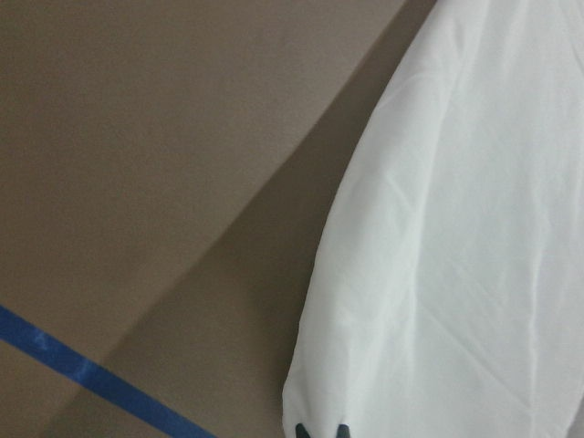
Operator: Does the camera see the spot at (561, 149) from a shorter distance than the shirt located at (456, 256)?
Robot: no
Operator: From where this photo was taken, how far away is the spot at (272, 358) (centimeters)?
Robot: roughly 21.3 centimeters
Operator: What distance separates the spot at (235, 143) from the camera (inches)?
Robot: roughly 7.7 inches
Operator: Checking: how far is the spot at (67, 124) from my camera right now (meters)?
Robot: roughly 0.160 meters
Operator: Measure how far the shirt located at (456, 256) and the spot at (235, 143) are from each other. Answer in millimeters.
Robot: roughly 163 millimeters
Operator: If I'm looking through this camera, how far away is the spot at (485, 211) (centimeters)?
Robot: roughly 28.3 centimeters
